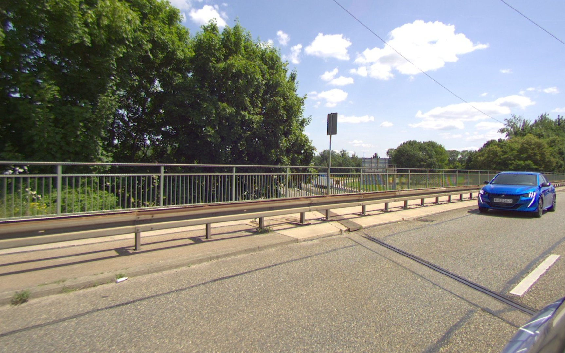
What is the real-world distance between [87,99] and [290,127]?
7761 mm

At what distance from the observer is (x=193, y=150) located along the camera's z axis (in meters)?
12.8

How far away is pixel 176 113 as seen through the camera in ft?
40.3

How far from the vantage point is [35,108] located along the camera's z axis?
8773 millimetres

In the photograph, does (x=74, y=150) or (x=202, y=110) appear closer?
(x=74, y=150)

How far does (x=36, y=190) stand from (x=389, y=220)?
9.05 m

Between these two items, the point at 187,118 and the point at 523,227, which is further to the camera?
the point at 187,118

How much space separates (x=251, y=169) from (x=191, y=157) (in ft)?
10.3

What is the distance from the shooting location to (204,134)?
39.0ft

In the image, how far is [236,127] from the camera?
12581 millimetres

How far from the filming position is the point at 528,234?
7.52 meters

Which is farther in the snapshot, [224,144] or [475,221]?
[224,144]

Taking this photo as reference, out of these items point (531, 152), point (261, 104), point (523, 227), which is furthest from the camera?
point (531, 152)

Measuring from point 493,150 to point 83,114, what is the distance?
258 feet

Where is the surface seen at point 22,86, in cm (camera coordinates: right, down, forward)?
(-732, -244, 875)

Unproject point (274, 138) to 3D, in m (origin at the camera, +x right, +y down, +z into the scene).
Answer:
(-0.34, -1.52, 13.51)

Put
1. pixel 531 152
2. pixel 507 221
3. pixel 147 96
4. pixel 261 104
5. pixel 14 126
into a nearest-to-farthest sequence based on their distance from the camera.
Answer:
pixel 507 221 → pixel 14 126 → pixel 261 104 → pixel 147 96 → pixel 531 152

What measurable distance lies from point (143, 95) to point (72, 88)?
7.11m

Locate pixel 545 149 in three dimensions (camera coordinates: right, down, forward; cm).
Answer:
(4714, -469, 6043)

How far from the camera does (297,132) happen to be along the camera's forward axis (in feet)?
47.3

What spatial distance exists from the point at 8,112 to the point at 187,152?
610 centimetres

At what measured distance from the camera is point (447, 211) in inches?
449

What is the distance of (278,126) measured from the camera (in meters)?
13.2
